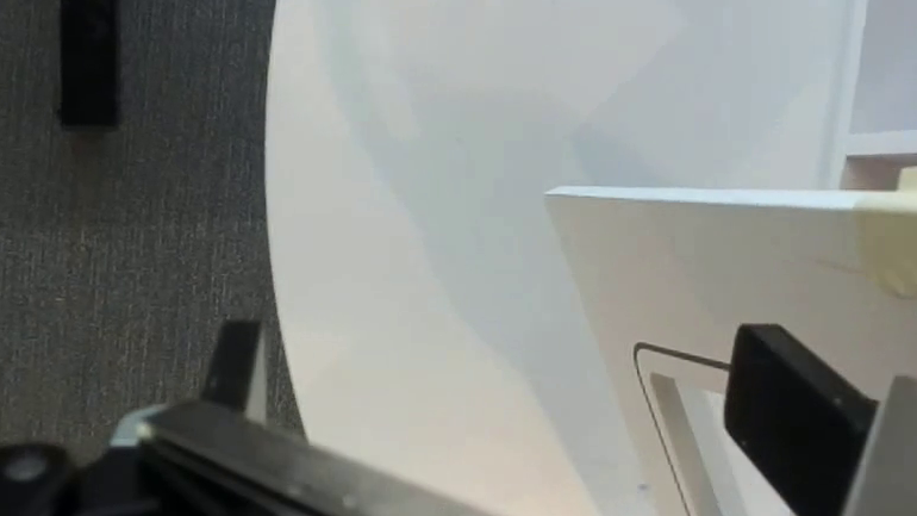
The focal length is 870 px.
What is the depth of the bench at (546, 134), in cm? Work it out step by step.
Physical size: about 26.6 cm
Opposite edges: (268, 82), (813, 185)
Size in pixels = sqrt((813 - 268)^2 + (185 - 82)^2) = 555 px
Distance from the camera = focal length * physical size / size in pixels = 870 * 26.6 / 555 = 41.7 cm
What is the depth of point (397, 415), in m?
0.432
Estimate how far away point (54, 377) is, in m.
1.161
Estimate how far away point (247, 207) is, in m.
1.160
